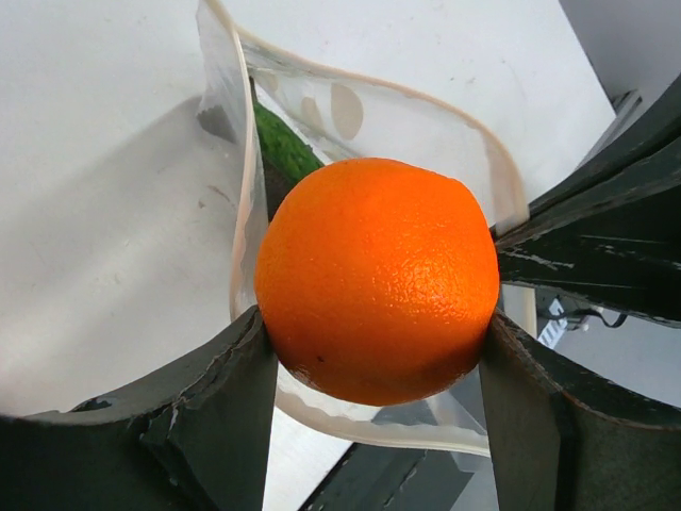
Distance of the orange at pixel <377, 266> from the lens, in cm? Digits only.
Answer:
11.3
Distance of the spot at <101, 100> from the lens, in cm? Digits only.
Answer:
32.9
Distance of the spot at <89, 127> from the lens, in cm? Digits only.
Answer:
32.5
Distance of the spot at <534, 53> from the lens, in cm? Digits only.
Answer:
52.2
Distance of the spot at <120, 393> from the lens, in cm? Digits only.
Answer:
8.3
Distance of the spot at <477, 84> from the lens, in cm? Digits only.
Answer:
48.0
